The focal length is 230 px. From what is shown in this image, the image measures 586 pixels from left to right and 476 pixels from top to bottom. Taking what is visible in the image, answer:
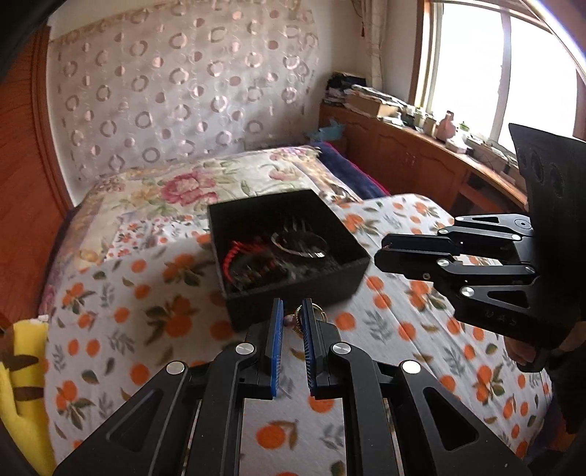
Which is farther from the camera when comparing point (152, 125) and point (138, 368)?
point (152, 125)

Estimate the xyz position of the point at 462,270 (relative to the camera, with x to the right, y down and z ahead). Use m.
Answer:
(0.096, 0.012, 0.101)

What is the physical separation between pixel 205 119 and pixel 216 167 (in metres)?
0.89

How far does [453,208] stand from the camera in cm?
108.5

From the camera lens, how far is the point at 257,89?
153.9cm

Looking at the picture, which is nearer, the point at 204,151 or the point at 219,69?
the point at 219,69

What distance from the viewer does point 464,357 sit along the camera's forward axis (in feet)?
0.55

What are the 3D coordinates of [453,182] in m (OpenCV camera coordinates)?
(0.934, -0.389, 1.021)

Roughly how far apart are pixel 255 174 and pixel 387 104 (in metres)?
1.18

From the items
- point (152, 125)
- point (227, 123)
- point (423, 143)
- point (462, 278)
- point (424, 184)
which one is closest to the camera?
point (462, 278)

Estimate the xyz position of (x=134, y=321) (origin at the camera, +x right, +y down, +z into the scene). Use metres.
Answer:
(-0.161, 0.073, 0.180)

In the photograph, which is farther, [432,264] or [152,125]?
[152,125]

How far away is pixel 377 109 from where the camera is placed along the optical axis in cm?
134.3

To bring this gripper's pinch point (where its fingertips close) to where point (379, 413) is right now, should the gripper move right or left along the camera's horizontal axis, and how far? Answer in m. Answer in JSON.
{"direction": "right", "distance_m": 0.024}

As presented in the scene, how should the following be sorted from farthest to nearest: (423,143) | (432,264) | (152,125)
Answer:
(152,125) → (423,143) → (432,264)

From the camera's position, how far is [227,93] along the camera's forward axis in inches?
57.73

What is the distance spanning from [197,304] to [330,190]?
837 millimetres

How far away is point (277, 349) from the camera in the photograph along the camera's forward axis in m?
0.08

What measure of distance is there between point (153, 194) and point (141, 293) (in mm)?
852

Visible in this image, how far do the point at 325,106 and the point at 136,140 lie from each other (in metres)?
1.71

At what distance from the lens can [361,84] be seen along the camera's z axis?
1575mm

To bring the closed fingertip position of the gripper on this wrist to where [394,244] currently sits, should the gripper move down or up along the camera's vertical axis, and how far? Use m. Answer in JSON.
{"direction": "up", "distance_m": 0.038}

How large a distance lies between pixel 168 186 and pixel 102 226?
1.241ft

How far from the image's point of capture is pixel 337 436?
0.410 ft

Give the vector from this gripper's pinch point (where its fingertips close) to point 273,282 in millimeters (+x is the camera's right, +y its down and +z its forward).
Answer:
(-18, -4, 75)

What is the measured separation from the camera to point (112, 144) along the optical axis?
1.24 meters

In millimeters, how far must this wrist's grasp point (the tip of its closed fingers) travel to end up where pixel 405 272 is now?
77
